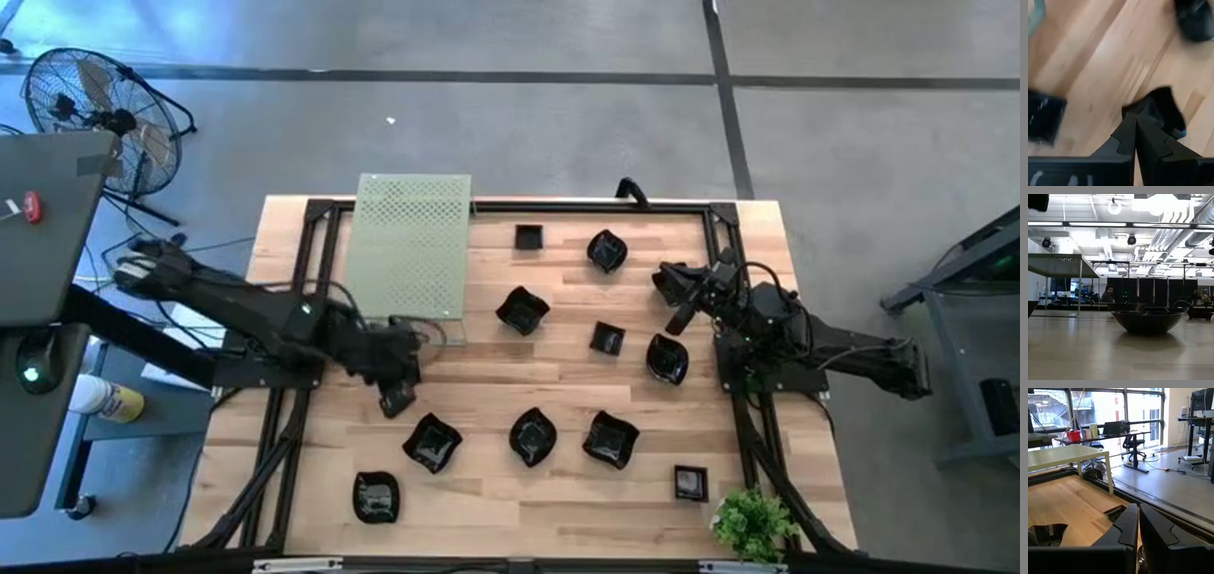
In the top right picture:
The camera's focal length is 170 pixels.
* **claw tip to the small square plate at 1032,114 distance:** 6 inches
